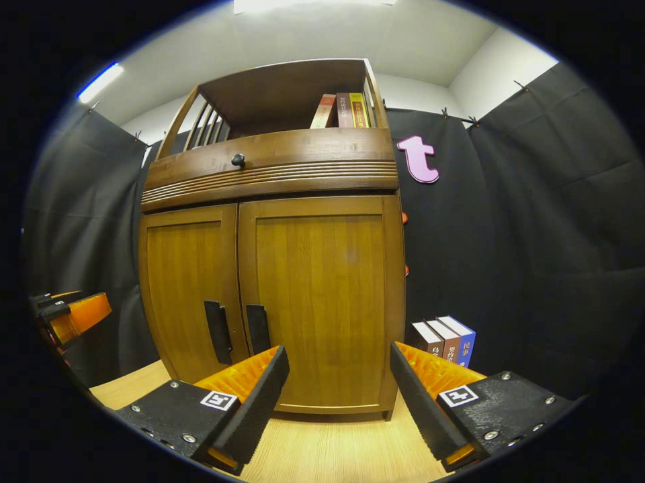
Is it the surface at column 267, row 233 or the surface at column 492, row 141 that's closer to the camera? Use a full sentence.
=> Of the surface at column 492, row 141 and the surface at column 267, row 233, the one nearer the lens is the surface at column 267, row 233.
The surface at column 164, row 339 and the surface at column 451, row 202: which of them is farther from the lens? Use a full sentence.
=> Seen from the camera, of the surface at column 164, row 339 and the surface at column 451, row 202 the further one is the surface at column 451, row 202.
I want to know how far the surface at column 420, row 314 is from the camera. Round it. Use a full sentence.
=> In this image, the depth of the surface at column 420, row 314 is roughly 78 cm.
Quick one: depth of the surface at column 193, row 345? Round it. Use a full sentence.
=> The surface at column 193, row 345 appears at a camera distance of 36 cm.
Looking at this photo, what's the depth of the surface at column 320, row 408? Round it. Use a full sentence.
=> Looking through the camera, the surface at column 320, row 408 is about 33 cm away.
Estimate, in the real 3D scene, the distance from the surface at column 320, row 408 to the surface at column 420, row 314. Round it. Use a full sentence.
=> Measured in 3D, the distance from the surface at column 320, row 408 to the surface at column 420, row 314 is 62 cm.
Please determine how far apart the surface at column 193, row 345 and the surface at column 267, row 233 are. Round it. Use a full sentence.
=> The surface at column 267, row 233 lies at a distance from the surface at column 193, row 345 of about 33 cm.
